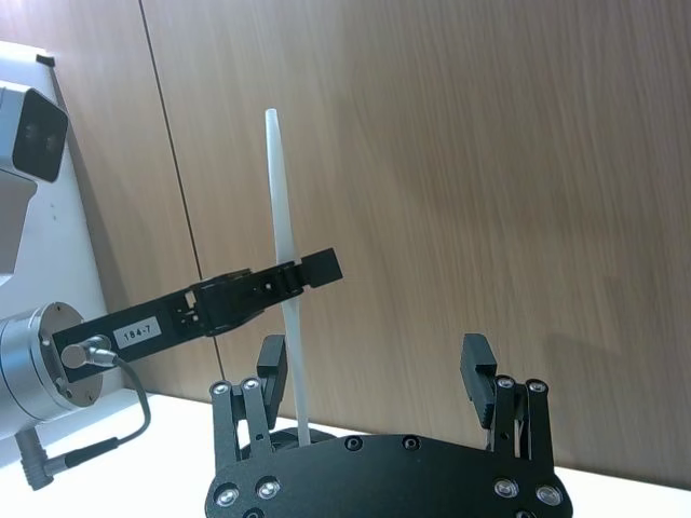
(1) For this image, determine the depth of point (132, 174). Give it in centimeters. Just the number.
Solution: 61.8
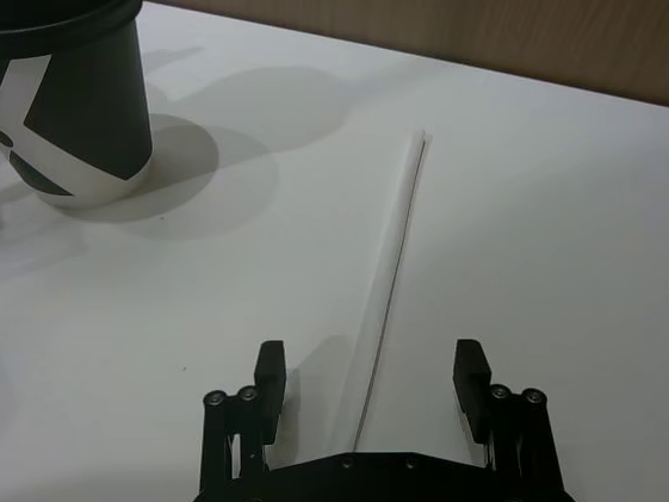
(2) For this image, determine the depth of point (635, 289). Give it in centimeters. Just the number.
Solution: 21.8
